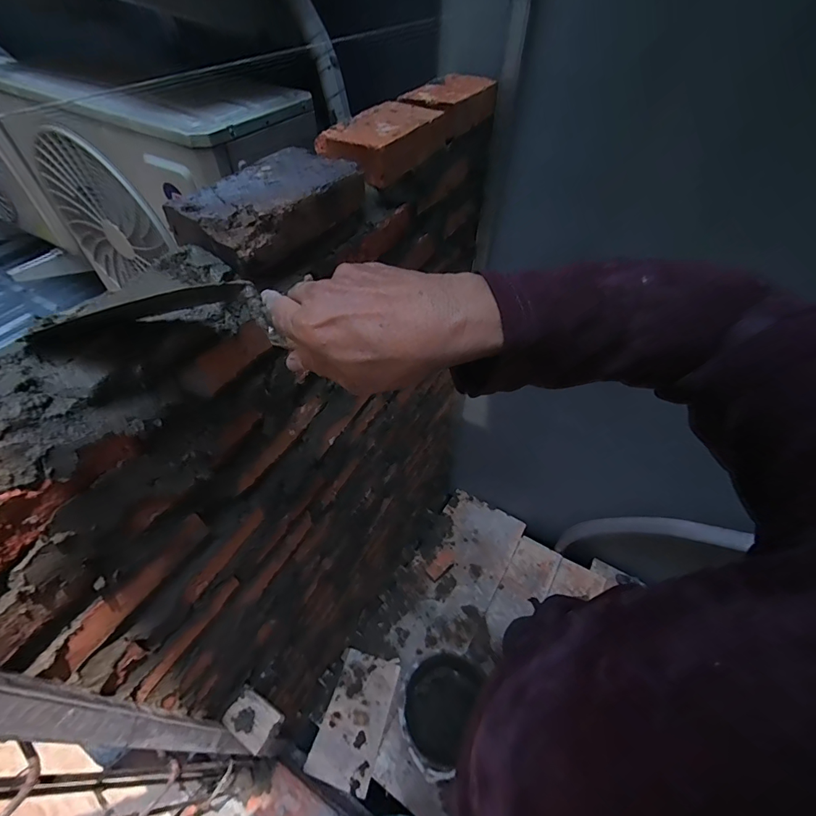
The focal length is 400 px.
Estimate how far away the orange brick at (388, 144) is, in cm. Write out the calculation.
Endpoints: (316, 151), (444, 113)
Physical size ≈ 18.0 cm
Size in pixels = √((444 - 316)² + (151 - 113)²) = 134 px
Distance = focal length · physical size / size in pixels = 400 · 18.0 / 134 = 53.7 cm
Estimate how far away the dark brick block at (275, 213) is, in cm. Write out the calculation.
Endpoints: (179, 245), (357, 166)
Physical size ≈ 20.0 cm
Size in pixels = √((357 - 179)² + (245 - 166)²) = 195 px
Distance = focal length · physical size / size in pixels = 400 · 20.0 / 195 = 41.0 cm
